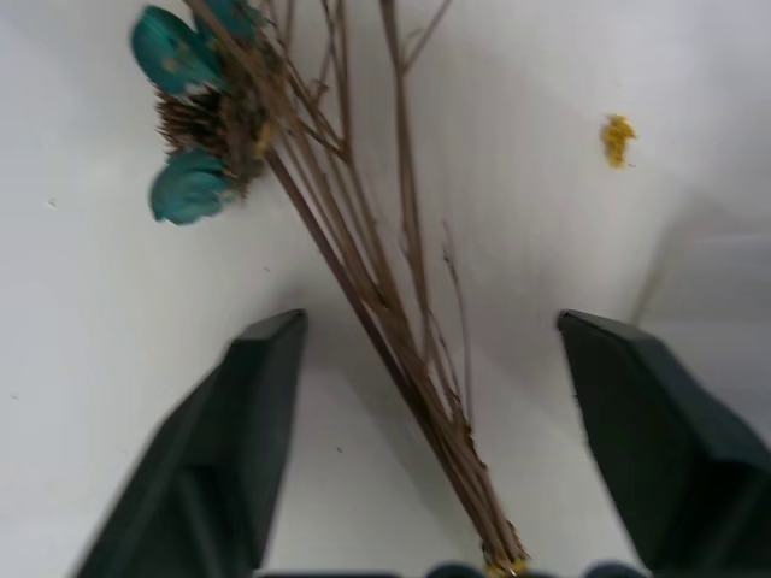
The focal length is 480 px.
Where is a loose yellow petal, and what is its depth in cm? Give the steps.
Location: (617, 137)
Opposite edges: (608, 161), (625, 120)
Span in pixels = √((625 - 608)² + (161 - 120)²) = 44 px
Actual span ≈ 1.3 cm
Distance = focal length · actual span / span in pixels = 480 · 1.3 / 44 = 14.2 cm
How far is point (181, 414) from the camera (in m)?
0.07
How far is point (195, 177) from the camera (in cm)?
9.9
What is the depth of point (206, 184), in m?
0.10
